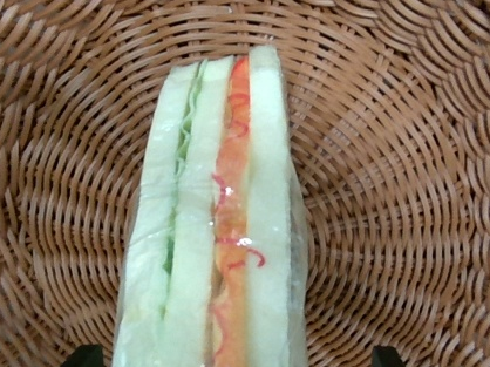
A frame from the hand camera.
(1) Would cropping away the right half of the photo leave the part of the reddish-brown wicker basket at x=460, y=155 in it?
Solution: No
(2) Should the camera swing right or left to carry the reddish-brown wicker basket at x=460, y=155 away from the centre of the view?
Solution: Left
